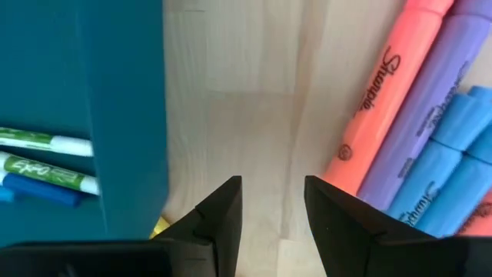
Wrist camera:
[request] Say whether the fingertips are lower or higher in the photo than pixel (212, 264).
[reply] The fingertips are higher in the photo.
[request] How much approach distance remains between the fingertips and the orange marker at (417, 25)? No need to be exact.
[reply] About 2 centimeters along the axis.
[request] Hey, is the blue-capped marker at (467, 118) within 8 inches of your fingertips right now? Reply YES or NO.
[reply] YES.
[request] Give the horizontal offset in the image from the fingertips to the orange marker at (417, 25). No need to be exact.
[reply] I'd say 6 centimeters to the right.
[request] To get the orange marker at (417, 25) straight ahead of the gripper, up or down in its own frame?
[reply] Go up.
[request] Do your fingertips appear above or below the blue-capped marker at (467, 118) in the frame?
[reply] The fingertips appear below the blue-capped marker at (467, 118) in the frame.
